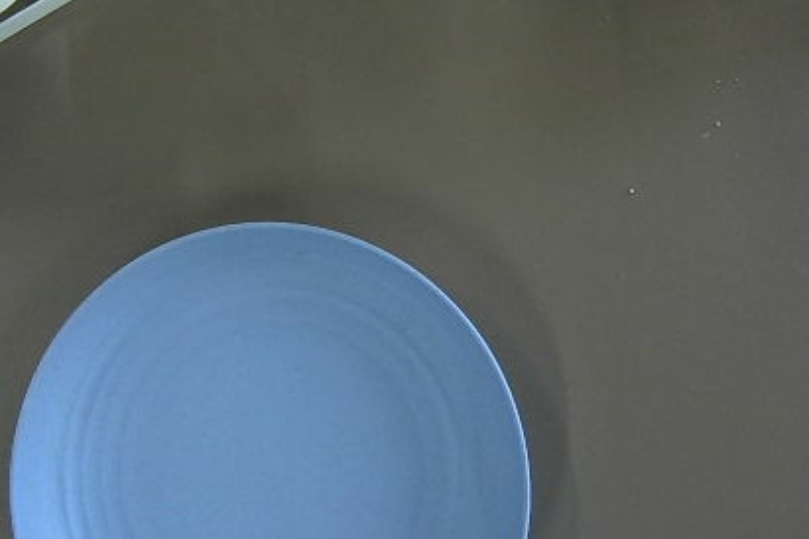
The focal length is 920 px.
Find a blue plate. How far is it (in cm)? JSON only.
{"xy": [270, 443], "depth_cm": 41.6}
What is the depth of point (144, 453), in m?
0.418
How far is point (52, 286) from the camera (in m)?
0.432
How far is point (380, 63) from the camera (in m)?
0.427
